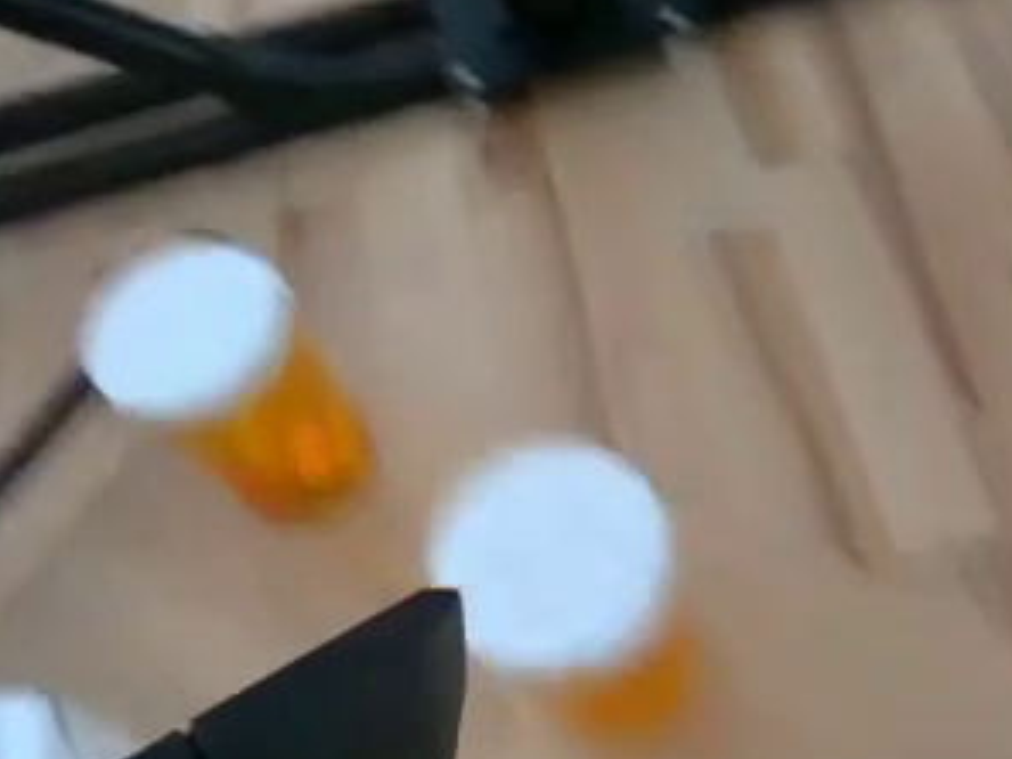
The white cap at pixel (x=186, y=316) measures 4 cm across.
